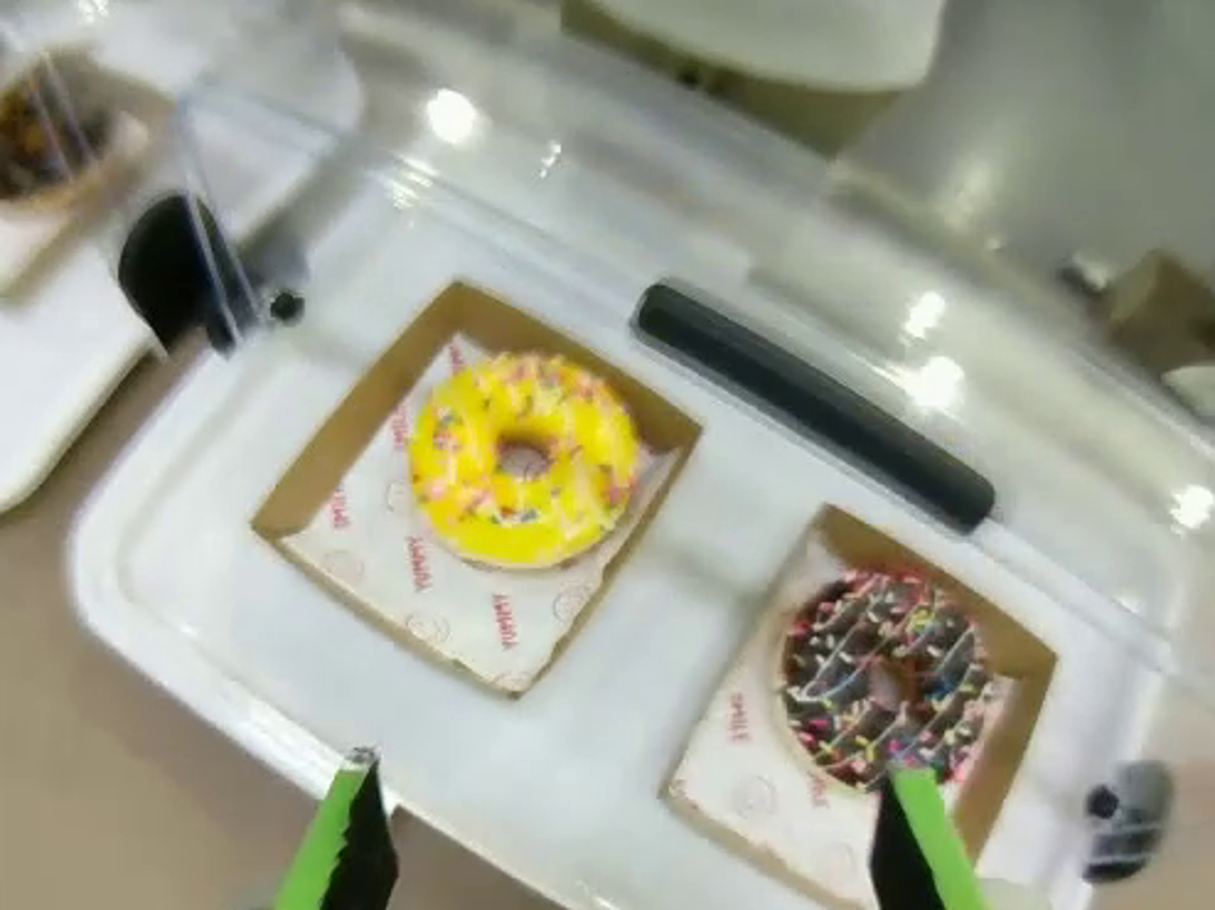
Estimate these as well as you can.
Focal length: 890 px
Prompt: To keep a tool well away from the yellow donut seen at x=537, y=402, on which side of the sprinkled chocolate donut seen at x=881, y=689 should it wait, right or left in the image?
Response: right

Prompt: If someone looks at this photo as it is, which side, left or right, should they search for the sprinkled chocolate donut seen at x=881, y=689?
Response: right

